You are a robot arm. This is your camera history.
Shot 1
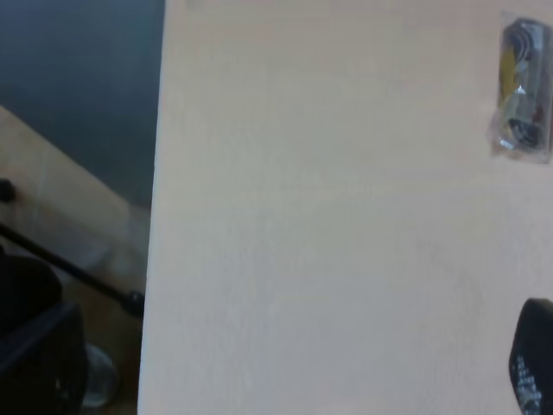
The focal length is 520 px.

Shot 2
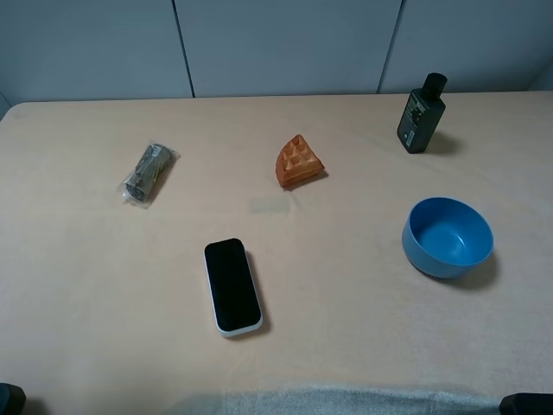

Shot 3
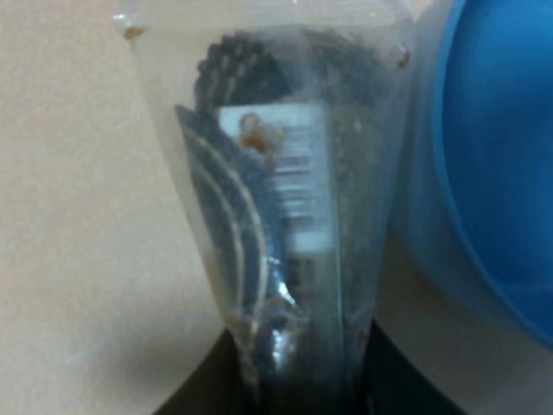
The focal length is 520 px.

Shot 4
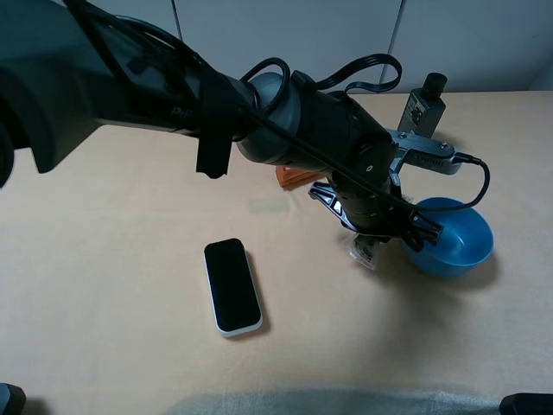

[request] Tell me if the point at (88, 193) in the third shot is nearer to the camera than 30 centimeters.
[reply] Yes.
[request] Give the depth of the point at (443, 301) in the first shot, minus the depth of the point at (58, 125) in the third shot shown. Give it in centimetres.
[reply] 26.1 centimeters.
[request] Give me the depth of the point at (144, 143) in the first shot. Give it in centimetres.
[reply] 103.9 centimeters.
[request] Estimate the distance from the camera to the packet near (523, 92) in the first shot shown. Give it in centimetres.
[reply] 39.5 centimeters.
